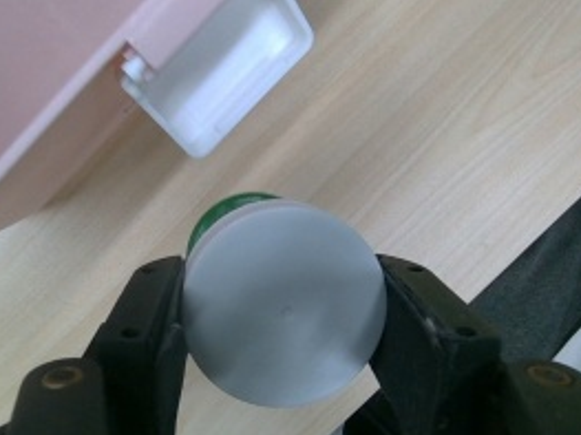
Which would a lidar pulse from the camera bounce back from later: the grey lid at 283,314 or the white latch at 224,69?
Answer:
The white latch.
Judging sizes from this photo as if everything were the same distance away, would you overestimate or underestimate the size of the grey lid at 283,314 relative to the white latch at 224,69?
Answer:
Overestimate.
